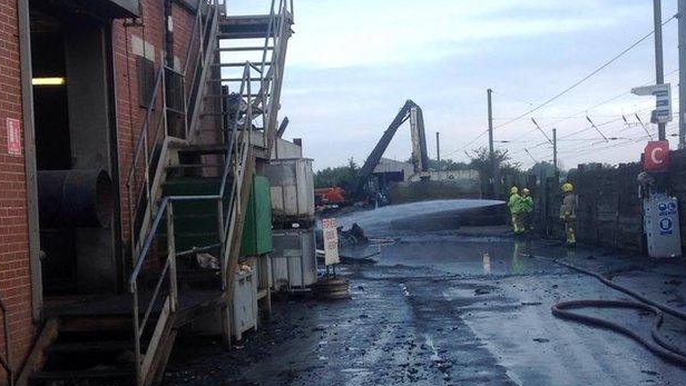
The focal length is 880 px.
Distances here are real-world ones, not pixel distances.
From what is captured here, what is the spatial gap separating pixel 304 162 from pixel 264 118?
2280 millimetres

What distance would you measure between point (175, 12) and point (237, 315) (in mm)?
5025

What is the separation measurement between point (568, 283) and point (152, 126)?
354 inches

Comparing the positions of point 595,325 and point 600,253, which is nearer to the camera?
point 595,325

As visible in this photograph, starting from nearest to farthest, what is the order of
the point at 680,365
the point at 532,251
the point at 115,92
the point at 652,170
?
1. the point at 680,365
2. the point at 115,92
3. the point at 652,170
4. the point at 532,251

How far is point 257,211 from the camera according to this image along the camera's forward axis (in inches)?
502

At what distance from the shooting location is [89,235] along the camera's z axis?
10806mm

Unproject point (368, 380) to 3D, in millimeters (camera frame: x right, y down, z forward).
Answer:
(254, 1913, 8884)

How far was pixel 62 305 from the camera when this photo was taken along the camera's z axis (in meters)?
9.57

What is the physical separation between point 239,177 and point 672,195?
527 inches

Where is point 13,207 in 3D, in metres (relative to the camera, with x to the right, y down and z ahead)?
(-3.14, 0.14, 8.61)

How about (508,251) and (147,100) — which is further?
(508,251)

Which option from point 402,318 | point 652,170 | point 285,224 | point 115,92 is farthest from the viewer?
point 652,170

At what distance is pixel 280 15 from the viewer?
1547 centimetres

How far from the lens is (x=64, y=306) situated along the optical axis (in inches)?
373

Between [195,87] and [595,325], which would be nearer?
[595,325]

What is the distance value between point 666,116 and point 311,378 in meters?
17.8

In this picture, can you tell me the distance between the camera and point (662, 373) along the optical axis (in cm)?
870

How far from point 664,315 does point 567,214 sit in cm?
1478

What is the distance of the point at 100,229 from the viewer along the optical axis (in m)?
10.8

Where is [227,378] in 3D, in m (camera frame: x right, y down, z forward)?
(-1.22, 1.98, 9.37)

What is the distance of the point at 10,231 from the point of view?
28.0 ft

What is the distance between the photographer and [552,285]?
55.3 ft
